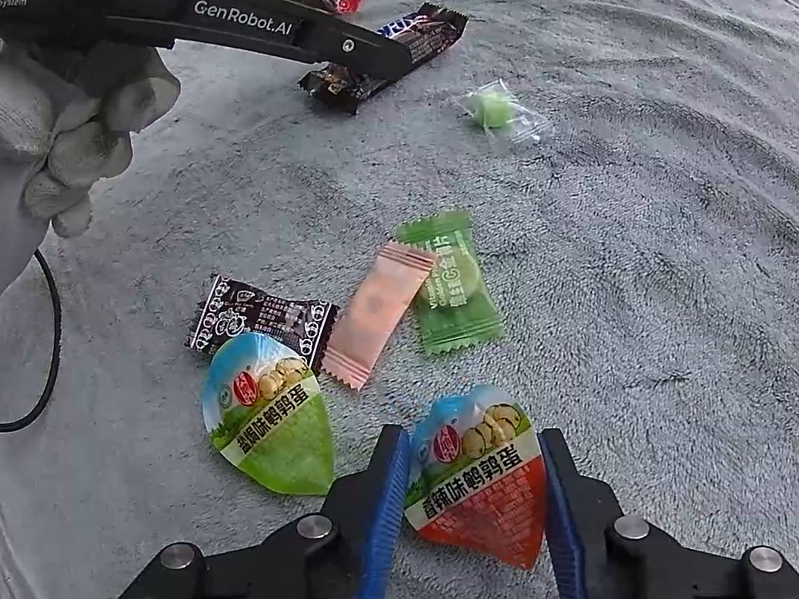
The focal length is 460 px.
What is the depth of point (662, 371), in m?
0.130
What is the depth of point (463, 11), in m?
0.212
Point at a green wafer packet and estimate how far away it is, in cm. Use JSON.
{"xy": [453, 286], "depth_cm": 14.2}
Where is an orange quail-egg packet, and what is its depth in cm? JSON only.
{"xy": [479, 487], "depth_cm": 10.0}
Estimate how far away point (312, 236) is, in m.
0.160
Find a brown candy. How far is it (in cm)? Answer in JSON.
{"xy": [256, 316], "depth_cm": 13.9}
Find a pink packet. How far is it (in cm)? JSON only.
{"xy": [382, 312], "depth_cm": 14.0}
